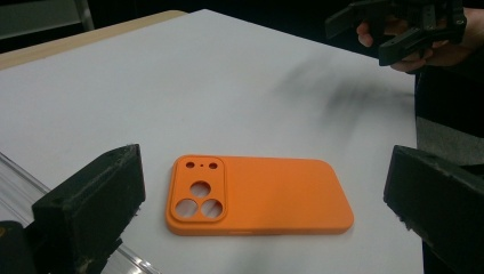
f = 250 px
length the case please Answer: 0.153 metres.
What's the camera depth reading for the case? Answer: 0.207 metres.
